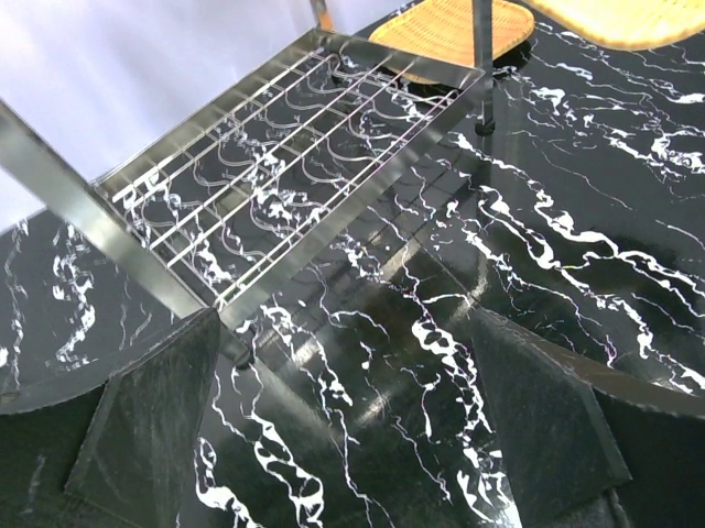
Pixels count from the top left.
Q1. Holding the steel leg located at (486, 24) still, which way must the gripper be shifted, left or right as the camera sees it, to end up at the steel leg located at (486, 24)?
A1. right

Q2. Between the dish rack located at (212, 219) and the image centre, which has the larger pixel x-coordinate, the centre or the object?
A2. the centre

